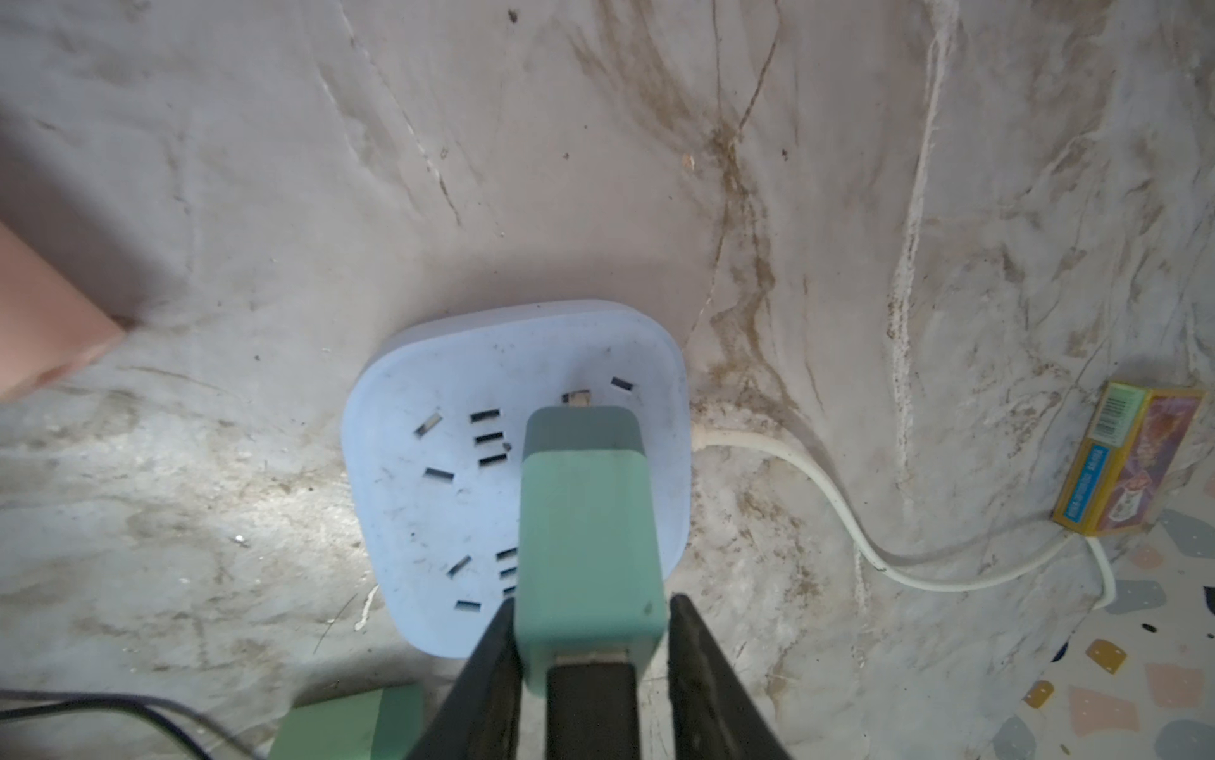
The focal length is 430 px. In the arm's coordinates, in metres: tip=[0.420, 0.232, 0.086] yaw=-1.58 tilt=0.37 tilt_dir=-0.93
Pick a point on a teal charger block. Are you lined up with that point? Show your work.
Teal charger block: at (588, 589)
Where the gripper would land: (548, 480)
Offset right in the image ≈ -0.007 m, after correcting for the viewing angle (in raw pixels, the point is right of the landing spot)
Offset up in the image ≈ 0.022 m, after correcting for the viewing angle (in raw pixels, the point is below the landing spot)
Image right, in the arm's axes = (cos(yaw), sin(yaw)) = (cos(-1.58), sin(-1.58)) = (-0.009, -1.000)
Image up, in the arm's axes = (-sin(yaw), cos(yaw)) = (1.000, -0.009)
Move = offset right × image right + offset up × image up = -0.007 × (-0.009, -1.000) + 0.022 × (1.000, -0.009) = (0.022, 0.007) m
Goal = tip + move = (0.420, 0.232) + (0.022, 0.007) = (0.442, 0.239) m
Distance to move = √(0.022² + 0.007²) = 0.023 m
Lined up (within 0.02 m)? 0.023 ≥ 0.02, so no
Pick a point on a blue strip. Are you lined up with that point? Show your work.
Blue strip: at (1098, 452)
Where the gripper would land: (548, 480)
Offset right in the image ≈ 0.330 m
Offset up in the image ≈ -0.028 m, after correcting for the viewing angle (in raw pixels, the point is above the landing spot)
Image right, in the arm's axes = (cos(yaw), sin(yaw)) = (cos(-1.58), sin(-1.58)) = (-0.009, -1.000)
Image up, in the arm's axes = (-sin(yaw), cos(yaw)) = (1.000, -0.009)
Move = offset right × image right + offset up × image up = 0.330 × (-0.009, -1.000) + (-0.028) × (1.000, -0.009) = (-0.031, -0.330) m
Goal = tip + move = (0.420, 0.232) + (-0.031, -0.330) = (0.389, -0.098) m
Distance to move = √((-0.031)² + (-0.330)²) = 0.331 m
Lined up (within 0.02 m)? 0.331 ≥ 0.02, so no
